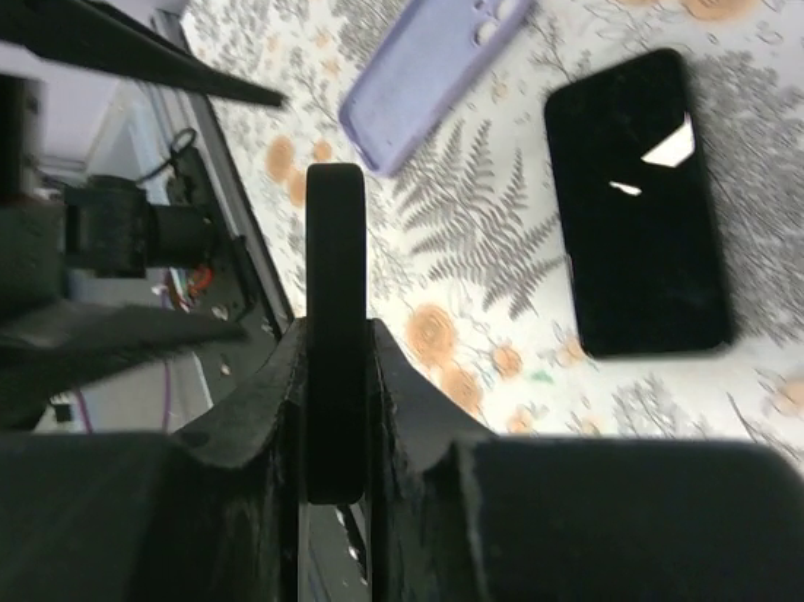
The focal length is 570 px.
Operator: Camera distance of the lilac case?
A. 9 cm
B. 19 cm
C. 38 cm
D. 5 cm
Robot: C
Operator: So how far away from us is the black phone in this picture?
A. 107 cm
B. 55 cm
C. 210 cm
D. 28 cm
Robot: D
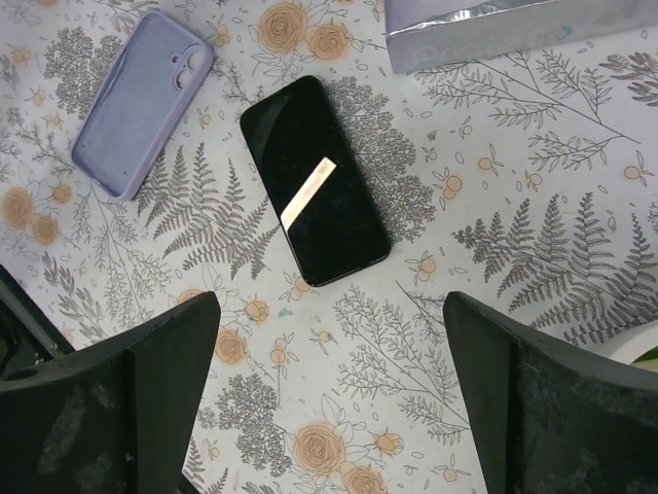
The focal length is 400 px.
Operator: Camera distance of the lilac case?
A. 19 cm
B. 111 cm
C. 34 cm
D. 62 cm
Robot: C
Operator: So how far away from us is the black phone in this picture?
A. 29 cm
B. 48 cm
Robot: A
